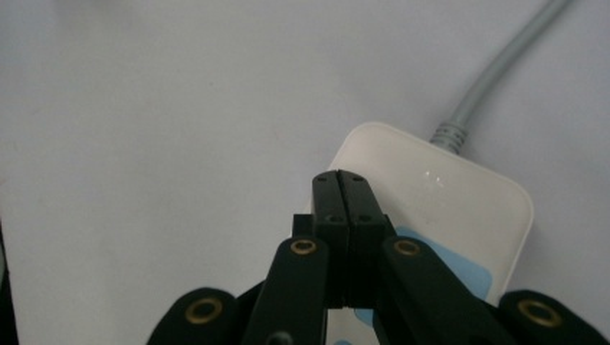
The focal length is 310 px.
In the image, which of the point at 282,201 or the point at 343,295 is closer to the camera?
the point at 343,295

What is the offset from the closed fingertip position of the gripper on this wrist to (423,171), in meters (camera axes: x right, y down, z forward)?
(0.034, -0.007, 0.001)

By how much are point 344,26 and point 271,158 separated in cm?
8.5

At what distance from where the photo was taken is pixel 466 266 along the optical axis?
101mm

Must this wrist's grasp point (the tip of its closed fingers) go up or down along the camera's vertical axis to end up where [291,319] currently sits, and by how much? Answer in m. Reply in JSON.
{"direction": "down", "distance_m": 0.017}

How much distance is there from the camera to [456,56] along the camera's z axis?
0.156m

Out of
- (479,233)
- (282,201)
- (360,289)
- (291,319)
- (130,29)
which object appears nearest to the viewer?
(291,319)

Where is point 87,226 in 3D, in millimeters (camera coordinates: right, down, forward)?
(-110, 27, 157)

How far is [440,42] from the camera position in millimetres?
159

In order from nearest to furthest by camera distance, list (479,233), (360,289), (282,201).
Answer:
(360,289) < (479,233) < (282,201)

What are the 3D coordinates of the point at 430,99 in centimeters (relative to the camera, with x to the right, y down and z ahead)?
(6.1, -3.5, 15.0)

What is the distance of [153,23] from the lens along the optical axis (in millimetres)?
192

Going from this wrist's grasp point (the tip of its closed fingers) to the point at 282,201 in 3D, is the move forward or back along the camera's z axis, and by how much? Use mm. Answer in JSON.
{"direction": "forward", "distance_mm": 33}

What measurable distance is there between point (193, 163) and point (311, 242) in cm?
10.8

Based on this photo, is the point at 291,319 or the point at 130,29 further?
the point at 130,29

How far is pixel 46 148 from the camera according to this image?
17.5 cm

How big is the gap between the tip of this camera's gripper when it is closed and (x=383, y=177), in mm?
21

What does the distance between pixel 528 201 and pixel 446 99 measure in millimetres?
63

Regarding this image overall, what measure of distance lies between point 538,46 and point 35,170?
0.888 feet

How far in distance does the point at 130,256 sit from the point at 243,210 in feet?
0.195

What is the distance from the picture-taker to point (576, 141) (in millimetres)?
135

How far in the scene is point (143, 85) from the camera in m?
0.179

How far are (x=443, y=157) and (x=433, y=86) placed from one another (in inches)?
2.14

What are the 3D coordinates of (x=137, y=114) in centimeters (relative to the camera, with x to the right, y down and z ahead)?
(-9.3, -3.2, 17.3)

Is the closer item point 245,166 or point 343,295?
point 343,295

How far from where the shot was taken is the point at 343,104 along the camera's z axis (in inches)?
6.17

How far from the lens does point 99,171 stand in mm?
166
